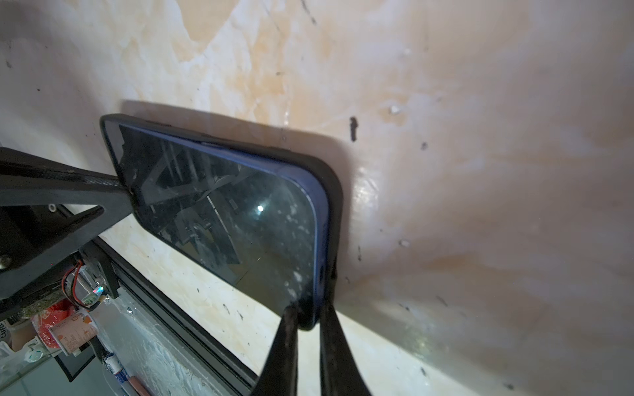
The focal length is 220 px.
(1) If we only count the gripper's forward direction, how far is the phone from the fingertips?
Solution: Around 1.3 centimeters to go.
(2) quick check: the phone left or right of the tool tip
Solution: Left, as far as I can tell.
